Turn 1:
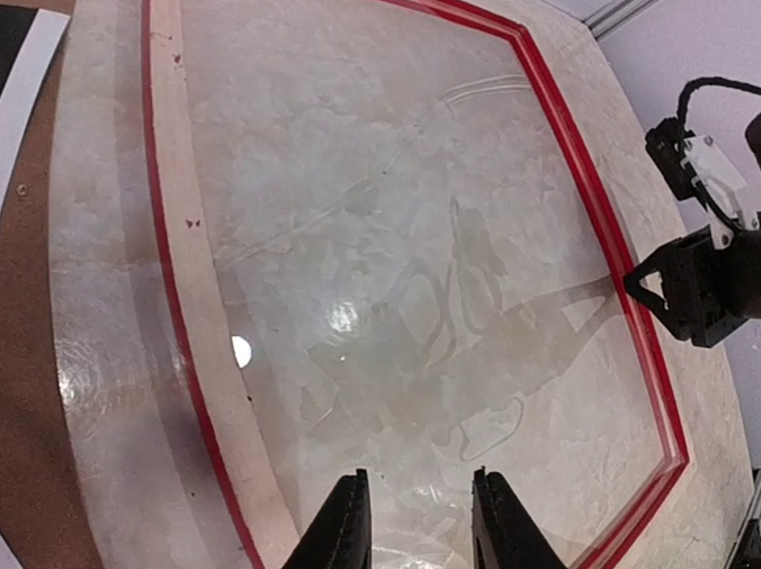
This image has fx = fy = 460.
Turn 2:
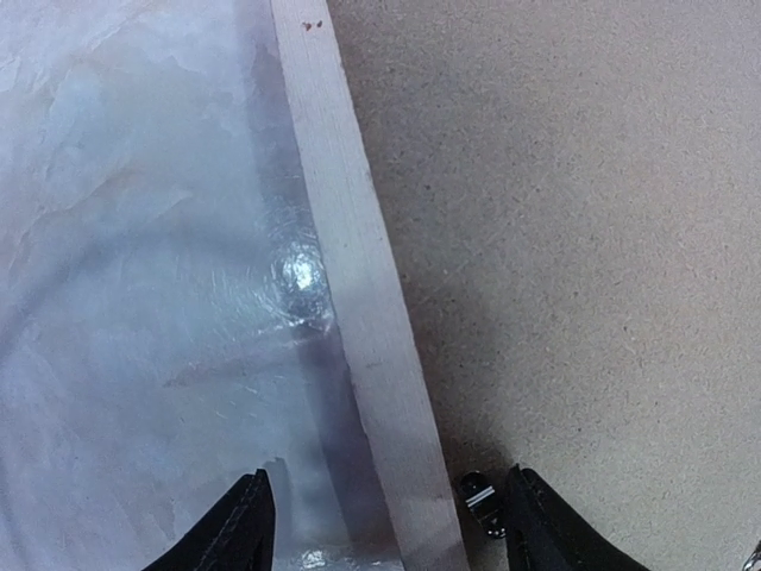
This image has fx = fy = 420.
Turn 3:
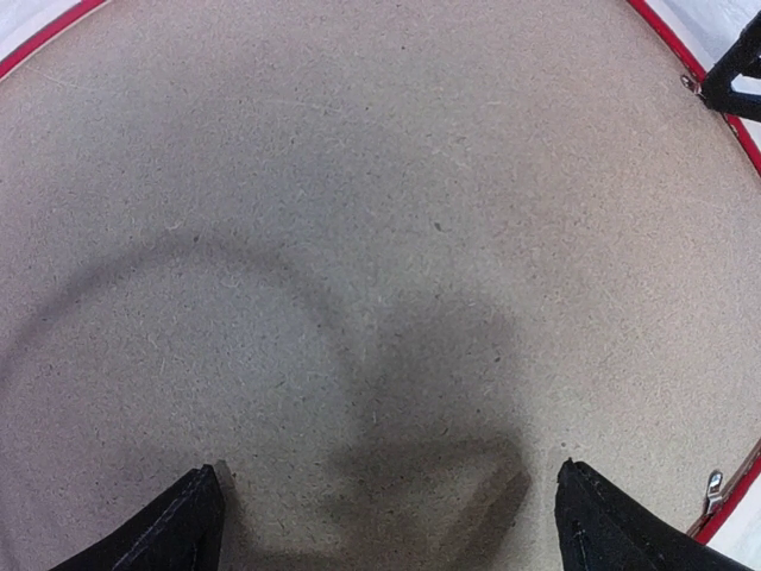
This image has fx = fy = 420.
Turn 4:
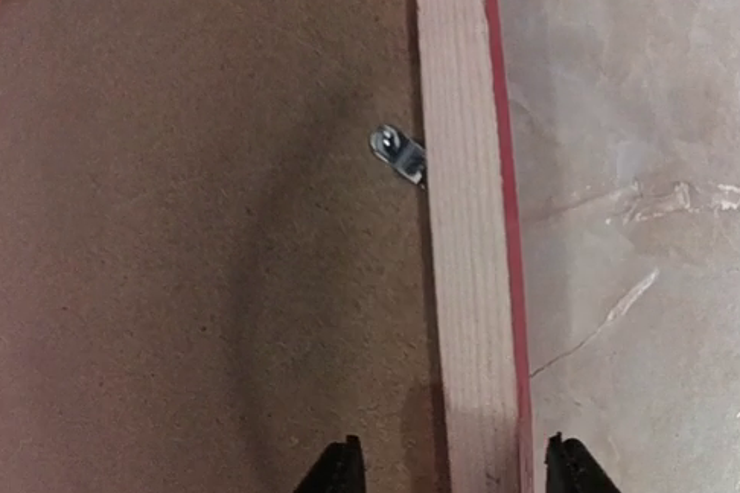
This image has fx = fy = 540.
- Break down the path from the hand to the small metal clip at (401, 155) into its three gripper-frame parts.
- left by 1.5 centimetres / up by 2.6 centimetres / forward by 9.2 centimetres
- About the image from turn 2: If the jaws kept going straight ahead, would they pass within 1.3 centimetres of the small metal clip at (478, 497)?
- no
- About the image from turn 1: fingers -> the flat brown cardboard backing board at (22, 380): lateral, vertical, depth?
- left by 12.7 centimetres / up by 0.6 centimetres / forward by 1.9 centimetres
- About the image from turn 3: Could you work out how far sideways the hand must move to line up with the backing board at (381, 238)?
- left by 0.1 centimetres
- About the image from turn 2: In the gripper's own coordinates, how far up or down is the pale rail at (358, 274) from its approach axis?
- up by 4.9 centimetres
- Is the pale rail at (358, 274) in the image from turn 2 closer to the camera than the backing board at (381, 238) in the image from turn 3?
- yes
